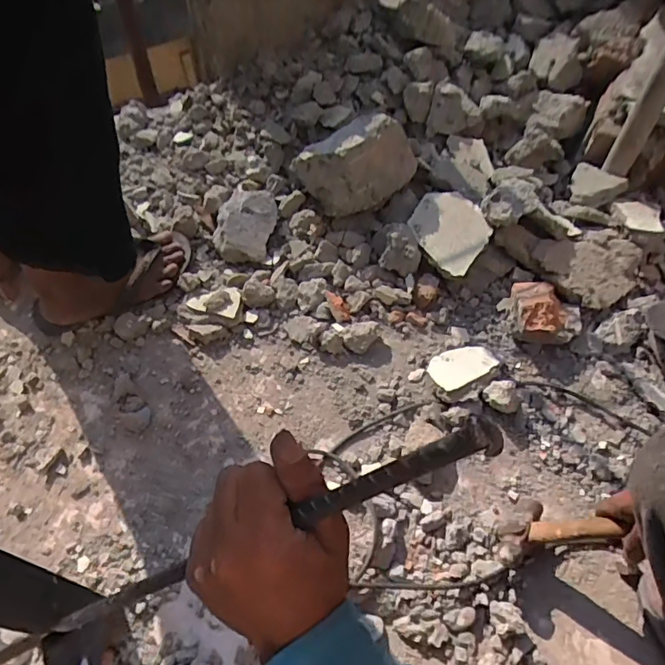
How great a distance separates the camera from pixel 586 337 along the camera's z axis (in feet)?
2.680

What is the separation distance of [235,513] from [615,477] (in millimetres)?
612

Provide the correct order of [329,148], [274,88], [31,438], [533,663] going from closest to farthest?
[533,663] < [31,438] < [329,148] < [274,88]

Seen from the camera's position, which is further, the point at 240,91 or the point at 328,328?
the point at 240,91

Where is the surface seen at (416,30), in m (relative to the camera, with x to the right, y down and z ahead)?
(0.164, -0.588, 1.033)

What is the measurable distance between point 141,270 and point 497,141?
28.04 inches

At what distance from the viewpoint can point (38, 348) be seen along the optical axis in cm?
83.2

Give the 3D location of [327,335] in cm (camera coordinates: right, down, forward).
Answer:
(-0.8, 0.4, 81.4)

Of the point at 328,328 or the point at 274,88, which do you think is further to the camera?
the point at 274,88

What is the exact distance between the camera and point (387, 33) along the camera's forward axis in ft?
3.516

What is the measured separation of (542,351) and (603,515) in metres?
0.297

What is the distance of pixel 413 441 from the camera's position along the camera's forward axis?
692mm

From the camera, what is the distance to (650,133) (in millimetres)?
905

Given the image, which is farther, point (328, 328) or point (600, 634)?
point (328, 328)

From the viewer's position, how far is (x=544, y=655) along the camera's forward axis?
0.595 meters

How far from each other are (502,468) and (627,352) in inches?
11.29

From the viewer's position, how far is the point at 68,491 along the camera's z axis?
70.3 cm

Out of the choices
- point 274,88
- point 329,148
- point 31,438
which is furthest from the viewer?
point 274,88

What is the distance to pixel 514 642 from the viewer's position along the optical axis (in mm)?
597

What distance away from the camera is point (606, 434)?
0.744 meters

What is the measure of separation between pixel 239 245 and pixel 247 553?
0.691 meters

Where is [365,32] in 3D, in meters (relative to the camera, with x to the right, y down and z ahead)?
(0.068, -0.620, 1.094)

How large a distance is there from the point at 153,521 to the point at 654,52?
118.5cm
